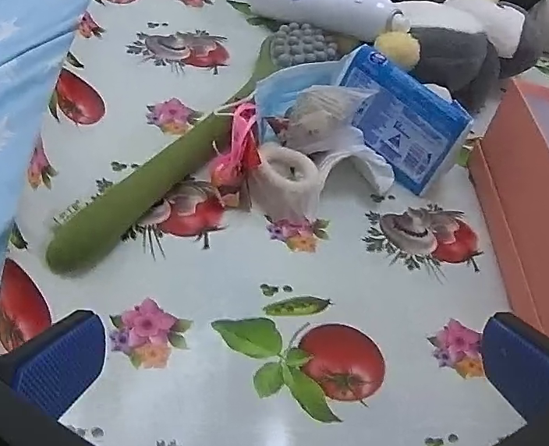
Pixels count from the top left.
From the viewpoint of this photo, the spot at pixel x=257, y=424 is 0.38 m away.
Looking at the spot at pixel x=299, y=293 and the spot at pixel x=289, y=412, the camera sits closer to the spot at pixel x=289, y=412.
Between the spot at pixel x=17, y=160 and the spot at pixel x=63, y=262, the one more in the foreground is the spot at pixel x=63, y=262.
In this image, the depth of the spot at pixel x=497, y=260 is roughly 0.54 m.
A string stretched from the spot at pixel x=17, y=160 to the spot at pixel x=273, y=441 would measure 0.33 m.
From the spot at pixel x=257, y=424 to the spot at pixel x=299, y=293 it is 0.12 m.
